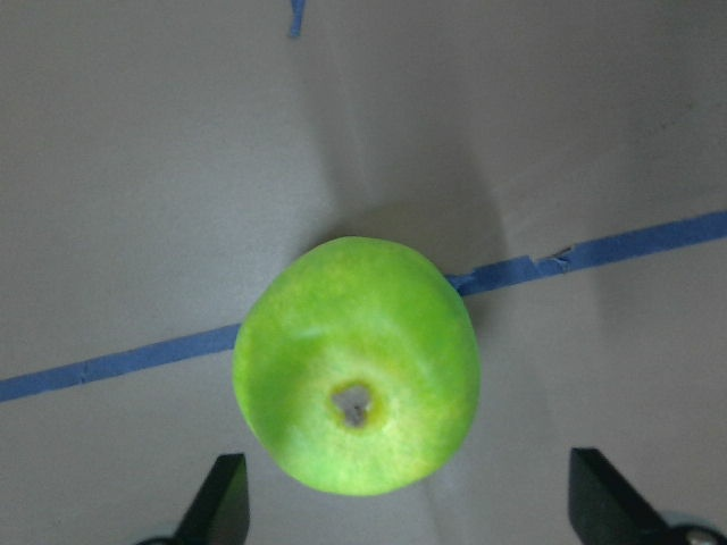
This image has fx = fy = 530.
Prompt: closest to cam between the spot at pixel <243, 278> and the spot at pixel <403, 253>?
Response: the spot at pixel <403, 253>

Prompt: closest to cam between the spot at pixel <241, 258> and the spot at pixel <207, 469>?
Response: the spot at pixel <241, 258>

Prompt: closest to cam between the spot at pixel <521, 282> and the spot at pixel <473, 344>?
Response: the spot at pixel <473, 344>

